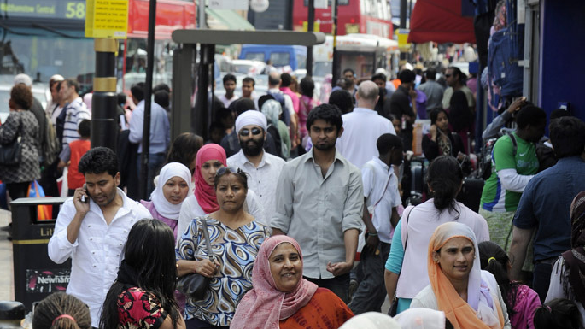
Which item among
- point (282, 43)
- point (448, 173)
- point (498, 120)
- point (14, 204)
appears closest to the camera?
point (448, 173)

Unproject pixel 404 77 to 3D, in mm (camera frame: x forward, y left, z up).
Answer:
(33219, -1853, 1443)

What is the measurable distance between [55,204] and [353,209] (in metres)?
2.88

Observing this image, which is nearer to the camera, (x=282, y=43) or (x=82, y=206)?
(x=82, y=206)

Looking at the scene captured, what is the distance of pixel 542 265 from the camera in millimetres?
13328

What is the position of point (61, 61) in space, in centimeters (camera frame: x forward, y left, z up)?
(4403, 508, 225)

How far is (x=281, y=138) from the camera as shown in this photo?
25719 mm

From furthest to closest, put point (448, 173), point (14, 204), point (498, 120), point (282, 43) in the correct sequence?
point (282, 43) > point (498, 120) > point (14, 204) > point (448, 173)

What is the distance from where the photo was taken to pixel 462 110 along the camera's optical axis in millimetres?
32095

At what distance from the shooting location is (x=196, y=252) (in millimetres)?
11742

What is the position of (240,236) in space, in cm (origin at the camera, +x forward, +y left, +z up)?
(1178, 31, -42)

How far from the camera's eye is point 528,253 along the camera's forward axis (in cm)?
1395

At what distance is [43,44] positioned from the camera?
1724 inches

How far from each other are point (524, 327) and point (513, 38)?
11.3 m

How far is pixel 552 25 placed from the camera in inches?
735

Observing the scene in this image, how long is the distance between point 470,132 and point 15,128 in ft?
37.6

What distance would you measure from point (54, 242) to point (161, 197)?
2.16 metres

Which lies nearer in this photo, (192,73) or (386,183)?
(386,183)

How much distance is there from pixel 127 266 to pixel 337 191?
14.7 ft

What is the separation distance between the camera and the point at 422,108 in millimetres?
37594

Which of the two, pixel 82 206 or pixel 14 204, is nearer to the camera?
pixel 82 206

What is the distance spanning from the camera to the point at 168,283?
9.02 m

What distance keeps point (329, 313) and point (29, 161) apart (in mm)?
15094
